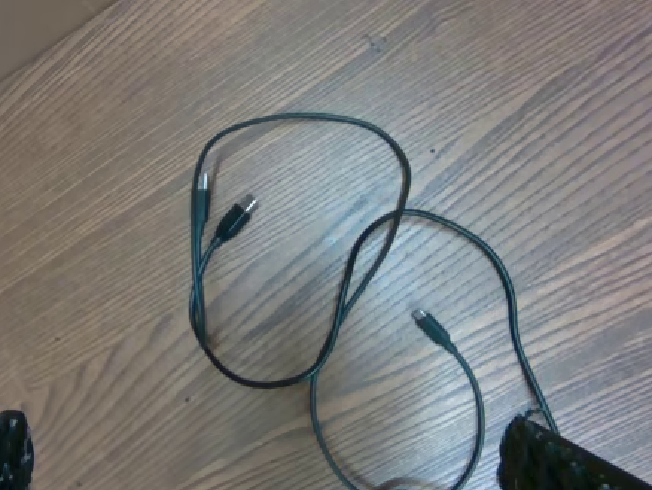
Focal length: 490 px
[request] The small plug at (235, 218): left or right of the hand?
[reply] Left.
[request] how far forward must the claw go to be level with the small plug at (235, 218)
In inches, please. Roughly is fine.
[reply] 11in.
